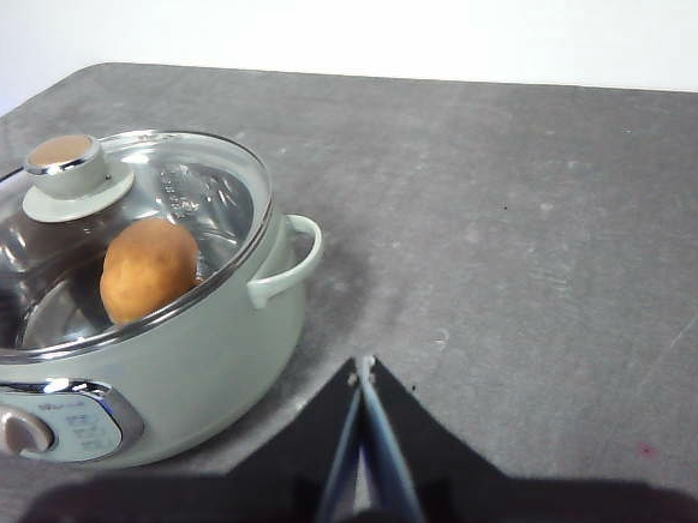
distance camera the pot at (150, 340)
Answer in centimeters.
30.4 centimeters
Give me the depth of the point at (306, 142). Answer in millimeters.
702 millimeters
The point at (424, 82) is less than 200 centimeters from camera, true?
yes
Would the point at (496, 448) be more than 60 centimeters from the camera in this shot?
no
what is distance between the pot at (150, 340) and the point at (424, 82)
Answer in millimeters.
620 millimeters
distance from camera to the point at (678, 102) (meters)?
0.665 meters
